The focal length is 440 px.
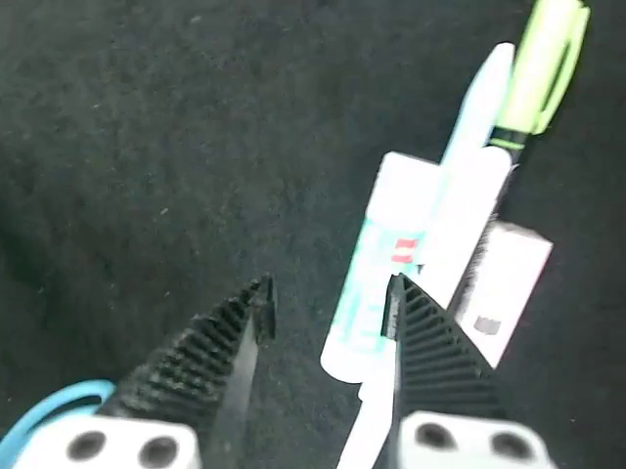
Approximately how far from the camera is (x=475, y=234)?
151mm

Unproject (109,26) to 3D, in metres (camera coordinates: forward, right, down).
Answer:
(0.152, -0.068, -0.070)

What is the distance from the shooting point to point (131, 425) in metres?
0.078

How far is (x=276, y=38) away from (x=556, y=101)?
9.3 cm

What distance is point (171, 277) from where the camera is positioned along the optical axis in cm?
17.9

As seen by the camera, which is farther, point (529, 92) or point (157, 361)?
point (529, 92)

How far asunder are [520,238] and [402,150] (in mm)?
49

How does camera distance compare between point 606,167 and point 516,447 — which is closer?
point 516,447

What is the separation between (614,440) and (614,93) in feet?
0.473

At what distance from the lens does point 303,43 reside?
149mm

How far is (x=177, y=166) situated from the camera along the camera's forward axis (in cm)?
16.5

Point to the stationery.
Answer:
[460, 225]

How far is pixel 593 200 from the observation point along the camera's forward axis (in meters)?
0.158

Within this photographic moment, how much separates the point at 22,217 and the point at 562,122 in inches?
7.98

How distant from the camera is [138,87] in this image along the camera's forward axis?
15.7cm

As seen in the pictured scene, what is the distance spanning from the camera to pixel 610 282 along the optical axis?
16.6cm

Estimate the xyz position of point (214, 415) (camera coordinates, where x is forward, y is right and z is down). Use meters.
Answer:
(0.086, -0.018, 0.036)

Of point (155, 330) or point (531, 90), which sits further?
point (155, 330)
